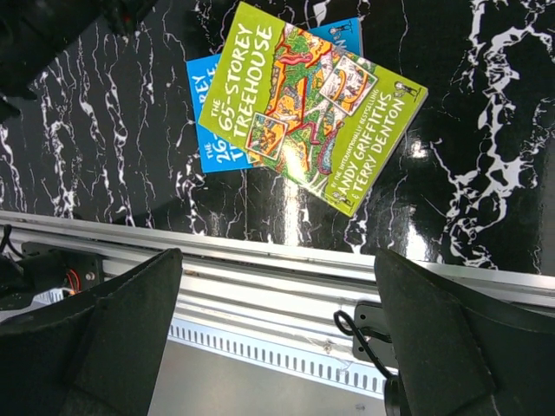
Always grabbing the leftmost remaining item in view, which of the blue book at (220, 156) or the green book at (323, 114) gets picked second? the green book
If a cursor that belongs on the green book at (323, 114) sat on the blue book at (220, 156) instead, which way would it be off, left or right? left
